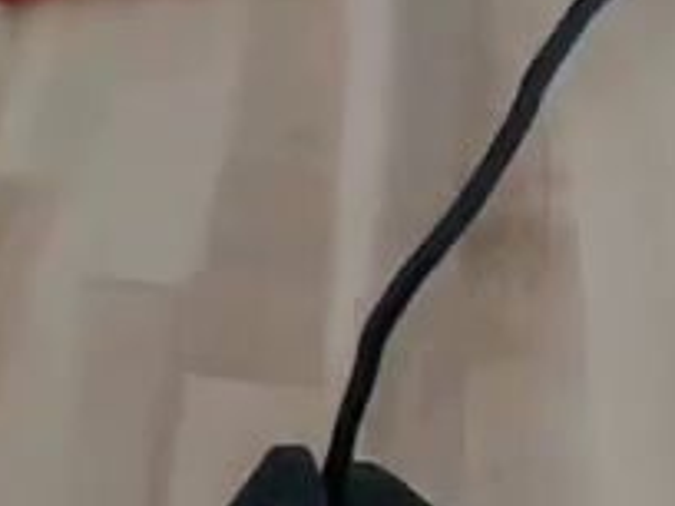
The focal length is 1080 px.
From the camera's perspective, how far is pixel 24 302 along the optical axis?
34.7cm

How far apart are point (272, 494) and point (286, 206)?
11.80 inches

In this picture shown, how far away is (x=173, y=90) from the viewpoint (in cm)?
42.1

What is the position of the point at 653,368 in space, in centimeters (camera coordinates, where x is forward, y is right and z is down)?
(36.8, 10.4, 3.9)

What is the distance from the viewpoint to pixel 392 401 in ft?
1.129

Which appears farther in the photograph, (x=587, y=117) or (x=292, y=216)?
(x=587, y=117)

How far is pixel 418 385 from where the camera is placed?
1.149ft

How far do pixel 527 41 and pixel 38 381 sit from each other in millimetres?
258

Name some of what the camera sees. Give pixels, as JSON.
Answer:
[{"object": "thin cord", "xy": [345, 418]}]

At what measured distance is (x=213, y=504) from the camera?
0.312 m

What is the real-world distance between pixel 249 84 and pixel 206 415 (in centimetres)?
15.3

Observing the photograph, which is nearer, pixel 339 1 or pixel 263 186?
pixel 263 186

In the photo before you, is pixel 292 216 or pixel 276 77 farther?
pixel 276 77

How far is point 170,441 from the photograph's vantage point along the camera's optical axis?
323mm

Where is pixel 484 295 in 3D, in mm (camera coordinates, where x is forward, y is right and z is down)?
(377, 50, 15)

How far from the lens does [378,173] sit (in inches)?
16.03

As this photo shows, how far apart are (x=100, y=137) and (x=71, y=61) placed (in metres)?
0.044

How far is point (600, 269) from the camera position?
393 mm
